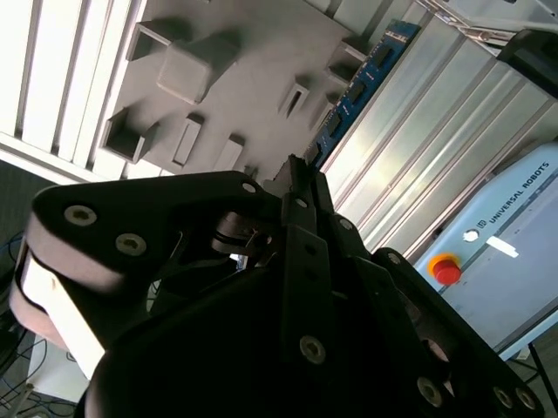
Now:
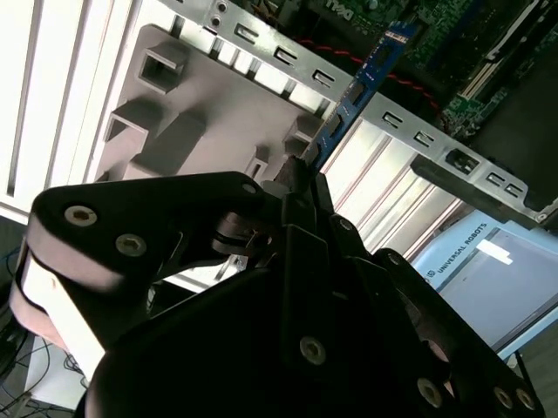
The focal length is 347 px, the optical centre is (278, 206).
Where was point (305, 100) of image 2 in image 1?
[352, 18]
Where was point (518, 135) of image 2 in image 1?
out of view
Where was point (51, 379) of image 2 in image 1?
[53, 369]
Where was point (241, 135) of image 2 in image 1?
[278, 61]
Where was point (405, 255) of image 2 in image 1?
[450, 208]
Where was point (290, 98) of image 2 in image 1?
[336, 17]
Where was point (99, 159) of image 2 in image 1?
[118, 93]
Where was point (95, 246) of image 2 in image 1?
on the gripper
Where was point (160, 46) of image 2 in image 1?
out of view
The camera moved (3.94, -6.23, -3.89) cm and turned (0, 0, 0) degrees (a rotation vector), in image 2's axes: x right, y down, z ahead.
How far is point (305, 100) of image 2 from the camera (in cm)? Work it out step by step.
Same point in image 1: (352, 18)
Lens distortion: small
With the camera's turn undone = (352, 18) rotated by (0, 0, 0) degrees = (352, 18)
Shift in y = 18 - 100 = -82 px
Pixels from centre = 18 - 206 = -188 px
Depth = (focal length * move down - pixels from centre * move ahead) / shift = (347 * (-6.23) - (-188) * (-3.89)) / (-82) = (-2161.81 - 731.32) / (-82) = -2893.13 / (-82) = 35.3 cm
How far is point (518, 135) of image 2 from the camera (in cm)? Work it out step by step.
Same point in image 1: out of view, so can't triangulate
Depth by eye ≈ 29.6 cm
